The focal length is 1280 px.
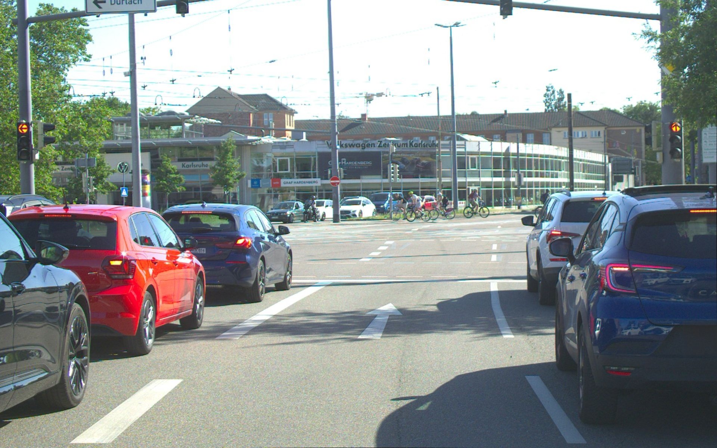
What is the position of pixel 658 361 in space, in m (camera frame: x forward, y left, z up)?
(7.71, -1.82, -0.85)

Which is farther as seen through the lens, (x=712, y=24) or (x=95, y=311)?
(x=712, y=24)

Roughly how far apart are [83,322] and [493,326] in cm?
713

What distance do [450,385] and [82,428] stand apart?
3.29 m

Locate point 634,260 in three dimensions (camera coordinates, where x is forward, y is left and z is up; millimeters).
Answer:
(8101, -1762, -257)

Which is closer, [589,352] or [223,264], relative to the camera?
[589,352]

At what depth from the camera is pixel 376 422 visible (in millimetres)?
8799

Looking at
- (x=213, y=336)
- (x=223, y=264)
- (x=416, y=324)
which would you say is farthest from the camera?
(x=223, y=264)

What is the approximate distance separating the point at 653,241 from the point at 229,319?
28.9 feet

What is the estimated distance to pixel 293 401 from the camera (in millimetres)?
9615

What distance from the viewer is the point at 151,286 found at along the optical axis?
39.6 ft

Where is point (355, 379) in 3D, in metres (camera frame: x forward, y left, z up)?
(10.83, 0.00, -1.35)

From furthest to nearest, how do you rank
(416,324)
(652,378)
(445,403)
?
(416,324) > (445,403) > (652,378)

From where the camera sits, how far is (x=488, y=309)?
17533 millimetres

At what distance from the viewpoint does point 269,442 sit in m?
8.05

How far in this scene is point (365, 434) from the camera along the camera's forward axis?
8262 mm

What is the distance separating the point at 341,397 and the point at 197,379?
1.60 metres

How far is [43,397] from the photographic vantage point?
29.3 ft

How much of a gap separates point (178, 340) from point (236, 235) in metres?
4.52

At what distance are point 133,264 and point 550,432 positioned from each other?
4.98 meters

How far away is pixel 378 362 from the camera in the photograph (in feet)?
38.8

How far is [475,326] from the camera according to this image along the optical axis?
15391 mm

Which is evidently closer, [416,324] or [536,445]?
[536,445]
